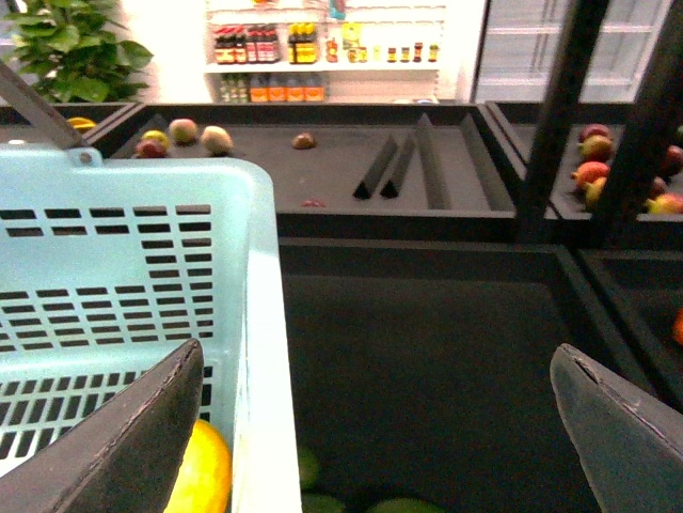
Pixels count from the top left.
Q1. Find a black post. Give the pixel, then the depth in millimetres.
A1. (554,118), 690 mm

